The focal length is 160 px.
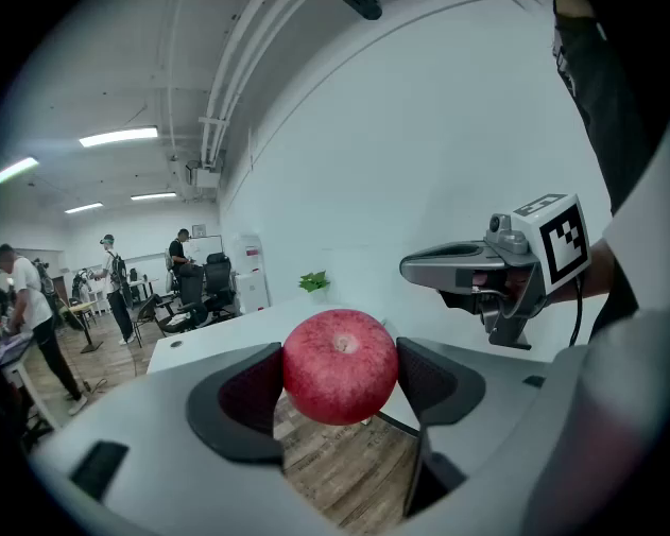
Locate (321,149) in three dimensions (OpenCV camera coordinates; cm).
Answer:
(-8.0, -68.7, 79.2)

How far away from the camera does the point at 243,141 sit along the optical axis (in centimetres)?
184.0

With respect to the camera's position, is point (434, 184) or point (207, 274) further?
point (207, 274)

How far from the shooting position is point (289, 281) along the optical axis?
1.29 metres

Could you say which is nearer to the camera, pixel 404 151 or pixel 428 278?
pixel 428 278

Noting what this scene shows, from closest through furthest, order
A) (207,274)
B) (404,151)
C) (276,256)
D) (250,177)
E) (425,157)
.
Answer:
(425,157), (404,151), (276,256), (250,177), (207,274)

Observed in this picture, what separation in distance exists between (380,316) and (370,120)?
889 millimetres

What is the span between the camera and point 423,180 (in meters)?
0.47

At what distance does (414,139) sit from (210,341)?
1133 millimetres

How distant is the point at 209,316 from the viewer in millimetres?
2092

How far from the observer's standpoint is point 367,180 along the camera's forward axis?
62.9 centimetres

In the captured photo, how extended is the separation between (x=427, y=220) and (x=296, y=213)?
2.775 ft

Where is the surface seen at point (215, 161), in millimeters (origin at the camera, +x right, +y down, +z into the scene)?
(-2111, -1856, 2095)

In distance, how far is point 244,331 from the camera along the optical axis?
0.64m

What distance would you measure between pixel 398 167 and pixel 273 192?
114.6 cm

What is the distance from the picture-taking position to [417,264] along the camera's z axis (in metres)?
0.16

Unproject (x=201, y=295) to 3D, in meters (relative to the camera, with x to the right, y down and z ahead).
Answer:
(-1.655, 0.350, 1.634)

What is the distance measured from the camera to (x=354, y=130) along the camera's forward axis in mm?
615

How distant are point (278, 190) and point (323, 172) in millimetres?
584

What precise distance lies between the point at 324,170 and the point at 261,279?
53.34 inches

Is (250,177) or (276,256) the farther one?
(250,177)

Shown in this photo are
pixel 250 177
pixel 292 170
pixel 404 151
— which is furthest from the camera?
pixel 250 177

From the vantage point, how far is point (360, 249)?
0.72 meters
